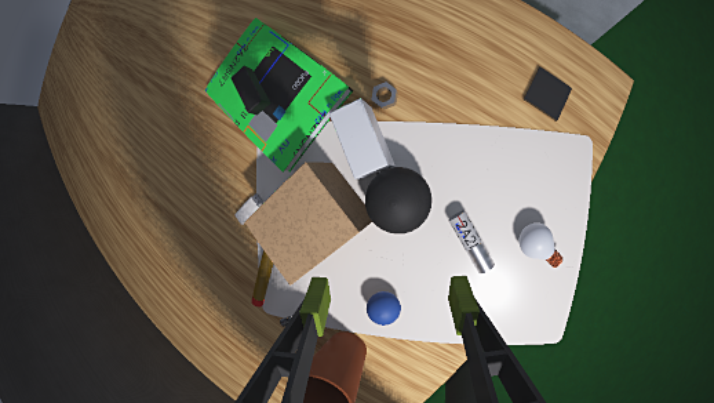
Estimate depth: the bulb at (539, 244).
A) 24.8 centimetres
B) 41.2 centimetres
A
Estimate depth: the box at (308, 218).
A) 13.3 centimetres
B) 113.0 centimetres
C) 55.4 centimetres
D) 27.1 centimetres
D
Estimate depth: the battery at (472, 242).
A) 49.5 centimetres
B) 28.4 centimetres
B
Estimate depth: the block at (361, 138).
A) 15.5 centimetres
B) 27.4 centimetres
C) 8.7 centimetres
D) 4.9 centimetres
B
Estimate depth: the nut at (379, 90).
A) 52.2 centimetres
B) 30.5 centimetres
B
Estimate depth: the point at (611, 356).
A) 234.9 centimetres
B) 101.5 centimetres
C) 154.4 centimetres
B
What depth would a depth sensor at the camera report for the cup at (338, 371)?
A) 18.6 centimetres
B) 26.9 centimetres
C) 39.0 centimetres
B
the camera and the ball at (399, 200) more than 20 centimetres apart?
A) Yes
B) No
A
